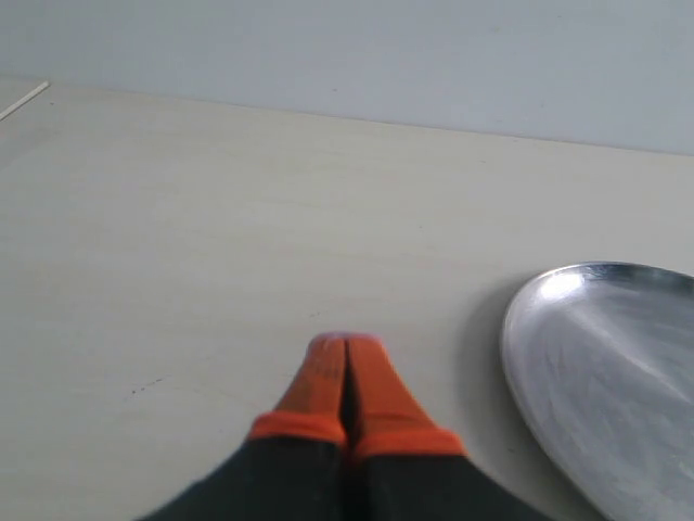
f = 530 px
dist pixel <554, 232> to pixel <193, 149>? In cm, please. Roughly 36.9 cm.
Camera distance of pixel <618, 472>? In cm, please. About 29.8 cm.
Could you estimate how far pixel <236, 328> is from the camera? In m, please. It's roughly 0.360 m from the lens.
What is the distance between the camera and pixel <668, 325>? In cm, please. It's 40.3 cm away.
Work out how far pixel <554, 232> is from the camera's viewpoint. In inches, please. I'd say 19.5 in.
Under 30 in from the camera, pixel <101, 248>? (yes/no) yes
